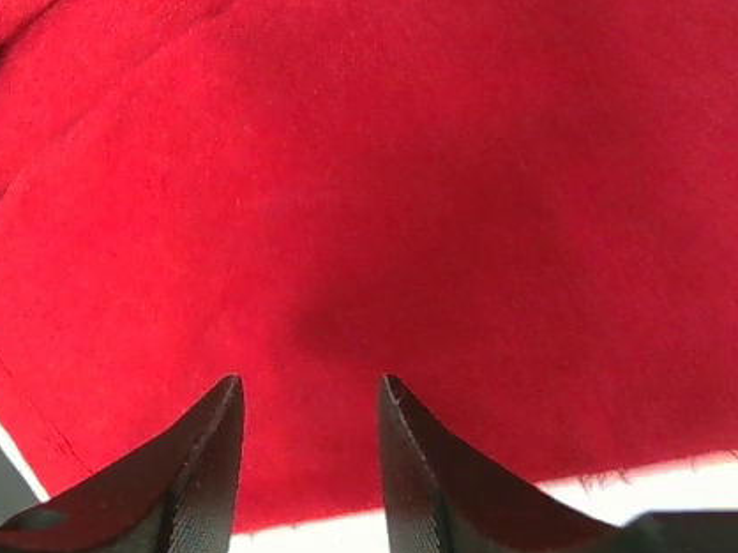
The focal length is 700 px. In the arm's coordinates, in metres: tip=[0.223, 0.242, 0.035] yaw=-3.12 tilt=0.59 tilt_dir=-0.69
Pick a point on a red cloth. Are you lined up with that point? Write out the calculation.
Red cloth: pixel (516, 142)
Where the gripper would land: (349, 344)
Error right in the image ~ 0.033 m
Error up in the image ~ 0.054 m
Image right, in the arm's axes = (cos(yaw), sin(yaw)) = (cos(-3.12), sin(-3.12)) = (-1.000, -0.022)
Image up, in the arm's axes = (-sin(yaw), cos(yaw)) = (0.022, -1.000)
Move = error right * image right + error up * image up = 0.033 * (-1.000, -0.022) + 0.054 * (0.022, -1.000) = (-0.032, -0.055) m
Goal = tip + move = (0.223, 0.242) + (-0.032, -0.055) = (0.191, 0.187) m
Distance to move = sqrt((-0.032)**2 + (-0.055)**2) = 0.064 m
Lined up (within 0.02 m)? 0.064 >= 0.02, so no
